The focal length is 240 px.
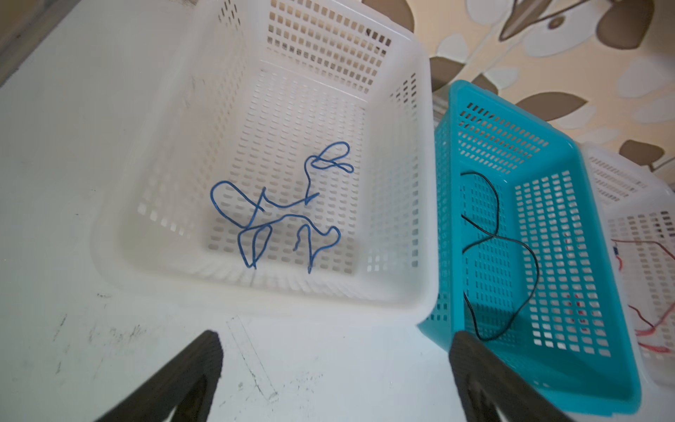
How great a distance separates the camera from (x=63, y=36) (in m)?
0.276

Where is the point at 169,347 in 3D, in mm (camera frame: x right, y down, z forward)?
(-159, 122, 223)

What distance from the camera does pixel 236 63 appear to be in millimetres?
291

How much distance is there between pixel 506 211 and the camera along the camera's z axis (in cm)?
42.8

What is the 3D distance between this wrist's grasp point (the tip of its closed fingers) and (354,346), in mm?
210

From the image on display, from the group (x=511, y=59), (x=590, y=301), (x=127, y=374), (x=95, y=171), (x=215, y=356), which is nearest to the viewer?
(x=215, y=356)

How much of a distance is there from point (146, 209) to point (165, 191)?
25 mm

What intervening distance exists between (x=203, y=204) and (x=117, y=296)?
10.9 centimetres

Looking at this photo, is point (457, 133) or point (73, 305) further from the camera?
point (457, 133)

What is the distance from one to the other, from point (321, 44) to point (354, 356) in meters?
0.397

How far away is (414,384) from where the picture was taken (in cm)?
28.7

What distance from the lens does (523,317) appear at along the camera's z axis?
36.4cm

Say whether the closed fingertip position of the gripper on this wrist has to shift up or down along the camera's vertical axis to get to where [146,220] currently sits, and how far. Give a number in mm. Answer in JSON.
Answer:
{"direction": "up", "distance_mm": 43}

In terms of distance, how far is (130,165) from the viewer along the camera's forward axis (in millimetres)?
168

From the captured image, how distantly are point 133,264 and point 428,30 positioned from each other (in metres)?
0.453

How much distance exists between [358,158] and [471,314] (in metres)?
0.269

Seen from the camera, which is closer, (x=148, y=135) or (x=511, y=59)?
(x=148, y=135)

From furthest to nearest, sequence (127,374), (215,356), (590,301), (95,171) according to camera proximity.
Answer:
(590,301), (95,171), (127,374), (215,356)

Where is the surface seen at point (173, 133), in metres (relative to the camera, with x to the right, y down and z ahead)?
(-0.137, -0.060, 0.197)

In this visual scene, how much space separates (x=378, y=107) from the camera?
38.3cm

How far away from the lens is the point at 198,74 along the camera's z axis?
21.5cm

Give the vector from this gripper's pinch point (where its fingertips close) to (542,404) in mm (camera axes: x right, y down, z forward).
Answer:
(53, -3, -34)

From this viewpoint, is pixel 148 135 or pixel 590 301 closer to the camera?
pixel 148 135

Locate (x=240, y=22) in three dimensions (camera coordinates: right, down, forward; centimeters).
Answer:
(-11.6, -21.3, 28.4)

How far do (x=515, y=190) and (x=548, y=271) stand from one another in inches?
5.78

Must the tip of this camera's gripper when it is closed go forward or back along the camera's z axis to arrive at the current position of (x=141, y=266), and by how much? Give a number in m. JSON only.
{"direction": "forward", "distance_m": 0.059}

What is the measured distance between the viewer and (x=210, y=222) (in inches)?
10.49
